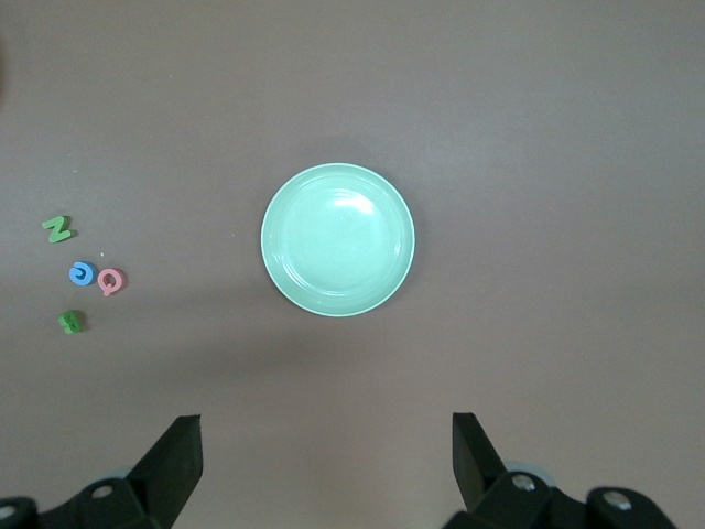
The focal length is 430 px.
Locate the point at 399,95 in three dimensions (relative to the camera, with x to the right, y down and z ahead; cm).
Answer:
(5.7, -22.1, 55.0)

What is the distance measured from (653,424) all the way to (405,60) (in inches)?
24.01

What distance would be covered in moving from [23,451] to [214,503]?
11.23 inches

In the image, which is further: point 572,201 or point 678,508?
point 678,508

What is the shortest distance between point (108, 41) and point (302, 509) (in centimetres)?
69.4

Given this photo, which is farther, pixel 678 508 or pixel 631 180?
pixel 678 508

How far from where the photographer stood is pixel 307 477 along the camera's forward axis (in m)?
0.613

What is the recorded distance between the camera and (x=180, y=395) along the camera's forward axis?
0.600m

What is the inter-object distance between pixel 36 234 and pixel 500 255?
0.630 metres

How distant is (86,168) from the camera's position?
56.5 cm

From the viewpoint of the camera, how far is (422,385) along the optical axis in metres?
0.595

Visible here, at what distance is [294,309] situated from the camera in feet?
1.917

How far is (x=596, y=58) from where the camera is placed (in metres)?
0.542

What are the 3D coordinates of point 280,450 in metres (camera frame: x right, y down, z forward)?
(-0.107, 0.264, 0.608)

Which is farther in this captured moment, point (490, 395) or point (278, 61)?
point (490, 395)

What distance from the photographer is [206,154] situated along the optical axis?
1.843 feet

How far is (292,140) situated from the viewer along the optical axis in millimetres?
559

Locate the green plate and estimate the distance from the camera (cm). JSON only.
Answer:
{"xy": [338, 238], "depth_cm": 56.8}
